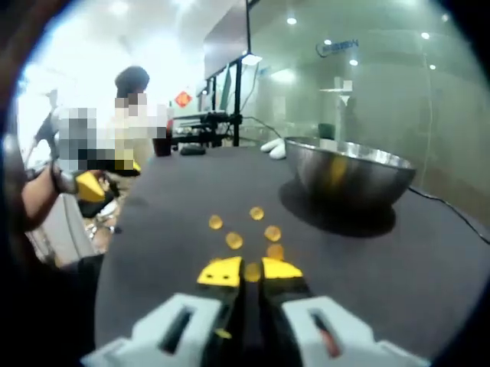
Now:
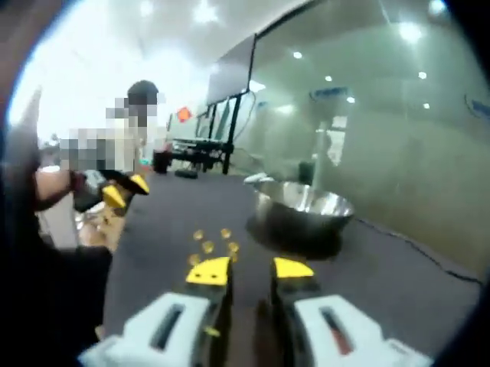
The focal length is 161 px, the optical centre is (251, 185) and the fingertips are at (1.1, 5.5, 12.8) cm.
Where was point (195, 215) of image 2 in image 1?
[211, 197]
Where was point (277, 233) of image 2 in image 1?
[325, 202]
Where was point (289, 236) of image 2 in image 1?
[340, 204]
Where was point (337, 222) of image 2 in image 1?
[405, 180]
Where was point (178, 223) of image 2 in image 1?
[191, 211]
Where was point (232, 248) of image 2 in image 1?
[272, 237]
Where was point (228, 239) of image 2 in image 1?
[262, 221]
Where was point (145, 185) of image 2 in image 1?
[139, 168]
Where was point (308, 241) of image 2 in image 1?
[364, 208]
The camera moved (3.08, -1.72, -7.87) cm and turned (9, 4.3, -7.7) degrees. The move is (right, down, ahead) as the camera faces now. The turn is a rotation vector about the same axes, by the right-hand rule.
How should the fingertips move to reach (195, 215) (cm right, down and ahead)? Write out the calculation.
Same point in image 1: (211, 197)
Lens distortion: small
Without the rotation = (211, 197) rotated by (-9, -4.3, 7.7) degrees = (194, 217)
Parallax in y = 217 - 215 = 2 px, too small to triangulate
Estimated depth ≈ 32.7 cm
Right of the camera ≈ -12.0 cm
Down from the camera ≈ 6.4 cm
Offset = (right, down, depth) - fingertips = (-12.0, 6.4, 32.7) - (1.1, 5.5, 12.8) = (-13.1, 0.9, 19.9) cm
Between the fingers? no
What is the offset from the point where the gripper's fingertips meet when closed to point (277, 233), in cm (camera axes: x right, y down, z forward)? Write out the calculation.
Same point in image 1: (325, 202)
Lens distortion: too large to triangulate
Estimated depth ≈ 25.7 cm
Right of the camera ≈ 4.3 cm
Down from the camera ≈ 8.0 cm
Offset = (right, down, depth) - fingertips = (4.3, 8.0, 25.7) - (1.1, 5.5, 12.8) = (3.2, 2.5, 12.9) cm
Between the fingers? no
